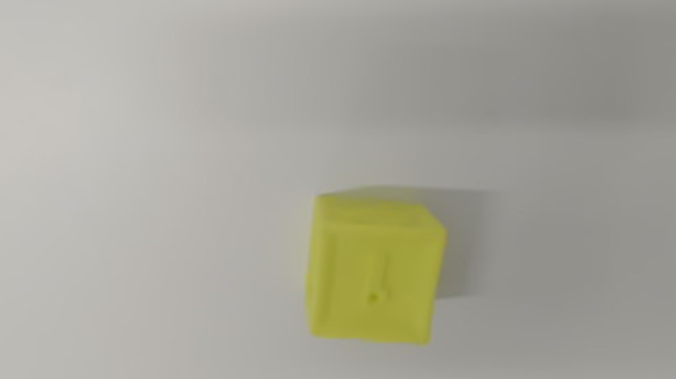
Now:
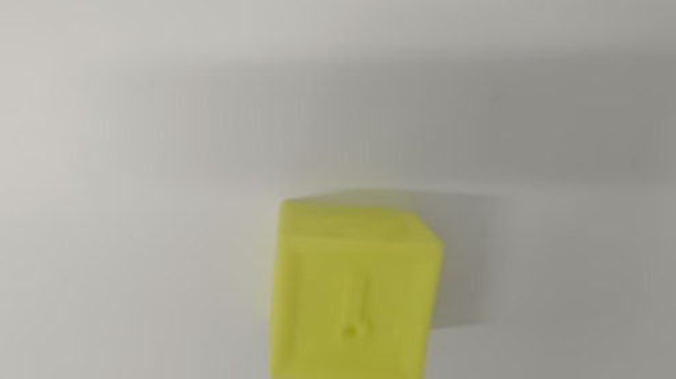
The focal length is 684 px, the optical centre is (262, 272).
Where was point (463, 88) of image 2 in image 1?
[463, 105]
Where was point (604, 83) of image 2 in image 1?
[575, 100]
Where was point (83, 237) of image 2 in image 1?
[155, 224]
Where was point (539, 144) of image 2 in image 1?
[524, 149]
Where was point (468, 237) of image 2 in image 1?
[466, 224]
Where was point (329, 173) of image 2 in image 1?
[355, 173]
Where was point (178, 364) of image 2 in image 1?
[229, 328]
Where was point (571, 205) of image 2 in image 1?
[549, 197]
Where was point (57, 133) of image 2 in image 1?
[137, 141]
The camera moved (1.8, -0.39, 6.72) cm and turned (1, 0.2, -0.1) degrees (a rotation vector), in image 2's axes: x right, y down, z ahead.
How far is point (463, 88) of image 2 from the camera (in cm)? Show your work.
Match in image 1: (463, 105)
Lens distortion: small
With the camera's turn undone = (463, 105) rotated by (-1, -0.2, 0.1) degrees = (460, 118)
Parallax in y = 118 − 88 = 30 px
Pixels from centre = 118 − 272 = -154 px
Depth = (focal length × move down − pixels from centre × move ahead) / parallax = (684 × (-0.39) − (-154) × 6.72) / 30 = (-266.76 − (-1034.88)) / 30 = 768.12 / 30 = 25.6 cm
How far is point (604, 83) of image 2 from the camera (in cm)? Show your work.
Match in image 1: (575, 100)
Lens distortion: small
With the camera's turn undone = (575, 100) rotated by (-1, -0.2, 0.1) degrees = (571, 113)
Parallax in x = 571 − 604 = -33 px
Pixels from centre = 571 − 262 = 309 px
Depth = (focal length × move right − pixels from centre × move ahead) / parallax = (684 × 1.8 − 309 × 6.72) / (-33) = (1231.2 − 2076.48) / (-33) = -845.28 / (-33) = 25.6 cm
